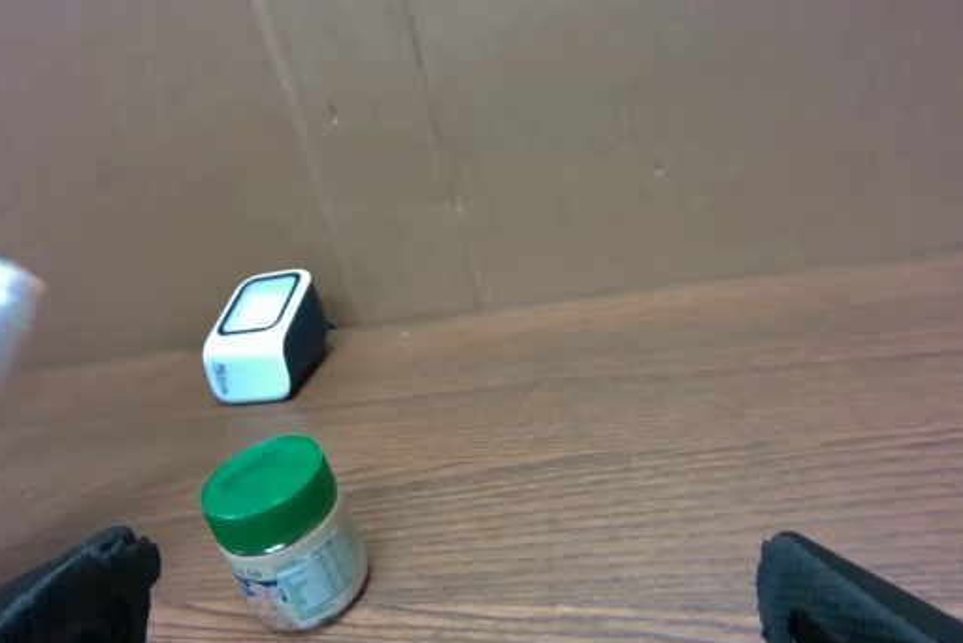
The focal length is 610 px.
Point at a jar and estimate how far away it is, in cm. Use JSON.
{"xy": [274, 506], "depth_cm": 29.1}
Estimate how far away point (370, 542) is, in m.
0.377
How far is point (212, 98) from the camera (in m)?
0.618
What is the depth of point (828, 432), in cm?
36.6
